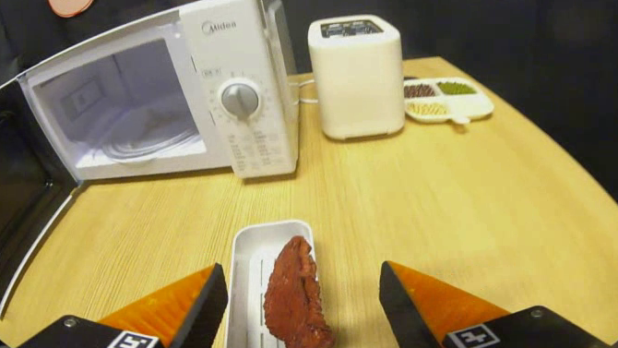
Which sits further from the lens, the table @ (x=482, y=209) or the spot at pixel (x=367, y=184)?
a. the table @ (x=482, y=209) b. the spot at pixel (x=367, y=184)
b.
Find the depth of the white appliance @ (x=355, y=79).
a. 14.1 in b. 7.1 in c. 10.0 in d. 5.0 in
a.
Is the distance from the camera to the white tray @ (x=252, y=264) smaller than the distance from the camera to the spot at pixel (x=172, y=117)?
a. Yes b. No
a.
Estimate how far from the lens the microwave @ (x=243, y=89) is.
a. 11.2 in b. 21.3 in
a.
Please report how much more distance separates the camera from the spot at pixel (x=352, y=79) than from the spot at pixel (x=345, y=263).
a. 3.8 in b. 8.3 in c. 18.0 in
a.
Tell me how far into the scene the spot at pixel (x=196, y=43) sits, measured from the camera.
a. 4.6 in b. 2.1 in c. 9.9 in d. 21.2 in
c.
